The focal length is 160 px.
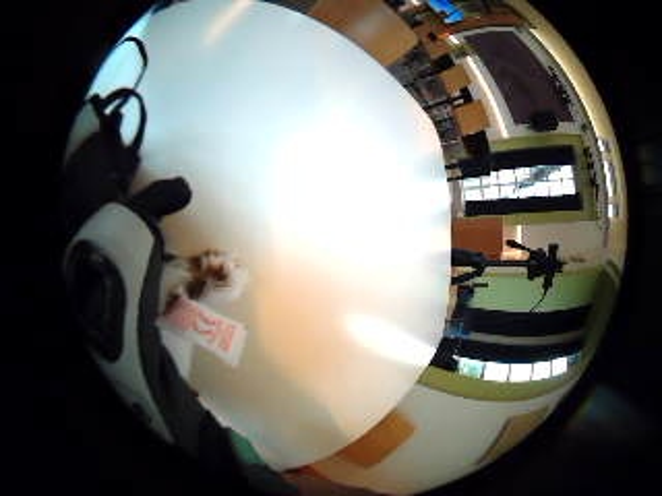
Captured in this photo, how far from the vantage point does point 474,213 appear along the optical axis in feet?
10.921

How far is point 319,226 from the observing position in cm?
10.5

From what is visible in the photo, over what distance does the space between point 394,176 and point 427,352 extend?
0.442 m

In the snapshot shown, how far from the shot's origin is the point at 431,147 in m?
0.288

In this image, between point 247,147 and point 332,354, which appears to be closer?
point 247,147

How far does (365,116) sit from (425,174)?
0.167m

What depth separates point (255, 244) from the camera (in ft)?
0.257

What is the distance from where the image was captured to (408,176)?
0.193 metres

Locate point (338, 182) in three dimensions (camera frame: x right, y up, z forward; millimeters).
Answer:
(1, 42, 114)

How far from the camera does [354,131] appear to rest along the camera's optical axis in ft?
0.408

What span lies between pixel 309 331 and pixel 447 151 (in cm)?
390.7

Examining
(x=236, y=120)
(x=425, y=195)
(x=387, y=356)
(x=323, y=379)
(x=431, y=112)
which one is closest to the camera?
(x=236, y=120)

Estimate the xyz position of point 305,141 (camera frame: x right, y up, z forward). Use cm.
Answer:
(-2.1, 6.6, 9.4)

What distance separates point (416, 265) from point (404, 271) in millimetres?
42

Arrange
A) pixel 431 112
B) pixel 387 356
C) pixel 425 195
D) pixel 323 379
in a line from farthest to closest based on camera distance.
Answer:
pixel 431 112, pixel 425 195, pixel 387 356, pixel 323 379

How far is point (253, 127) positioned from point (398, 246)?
0.175 metres

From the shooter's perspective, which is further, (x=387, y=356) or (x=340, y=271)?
(x=387, y=356)

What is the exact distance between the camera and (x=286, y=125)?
0.278 feet

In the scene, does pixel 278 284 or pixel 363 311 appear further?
pixel 363 311

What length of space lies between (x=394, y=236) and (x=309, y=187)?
11.1 cm

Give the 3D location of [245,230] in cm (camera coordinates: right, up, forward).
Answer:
(-4.8, 0.4, 7.5)

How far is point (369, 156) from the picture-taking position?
13.7 centimetres

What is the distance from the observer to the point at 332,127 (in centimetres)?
10.8
